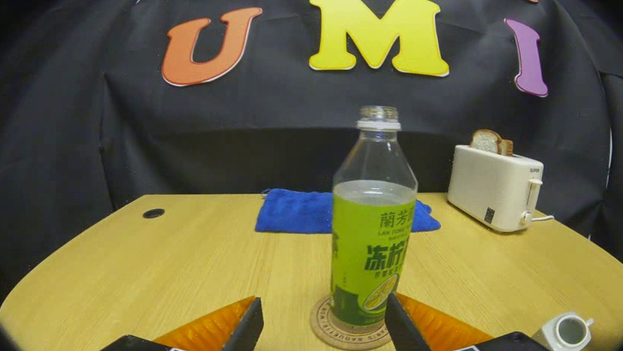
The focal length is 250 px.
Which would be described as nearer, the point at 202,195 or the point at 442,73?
the point at 442,73

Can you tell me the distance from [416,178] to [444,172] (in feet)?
0.241

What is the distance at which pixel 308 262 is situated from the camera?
28.2cm

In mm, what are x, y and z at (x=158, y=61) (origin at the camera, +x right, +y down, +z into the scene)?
(-424, -377, 502)

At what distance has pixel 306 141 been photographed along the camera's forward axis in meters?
0.519

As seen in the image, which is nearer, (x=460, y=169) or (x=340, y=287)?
(x=340, y=287)

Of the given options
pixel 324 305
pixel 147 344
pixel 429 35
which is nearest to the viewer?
pixel 147 344

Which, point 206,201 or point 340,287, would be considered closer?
point 340,287

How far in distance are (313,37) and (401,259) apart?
55.2 cm

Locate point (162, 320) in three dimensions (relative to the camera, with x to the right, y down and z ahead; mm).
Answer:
(-150, 153, 161)

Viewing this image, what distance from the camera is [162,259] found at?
0.880 feet

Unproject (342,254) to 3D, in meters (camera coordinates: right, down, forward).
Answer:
(0.021, 0.060, 0.152)

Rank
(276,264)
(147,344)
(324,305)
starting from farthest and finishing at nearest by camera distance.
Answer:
1. (276,264)
2. (324,305)
3. (147,344)

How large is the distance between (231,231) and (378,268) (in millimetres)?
281

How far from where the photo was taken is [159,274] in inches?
9.17

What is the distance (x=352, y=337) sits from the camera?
158mm

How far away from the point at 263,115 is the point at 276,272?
0.385m

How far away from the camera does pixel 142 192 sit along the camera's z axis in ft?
1.881

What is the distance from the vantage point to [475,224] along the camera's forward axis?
0.374 metres

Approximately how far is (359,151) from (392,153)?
21 millimetres

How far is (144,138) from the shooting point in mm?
538

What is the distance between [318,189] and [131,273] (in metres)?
0.423

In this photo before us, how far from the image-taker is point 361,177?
143mm
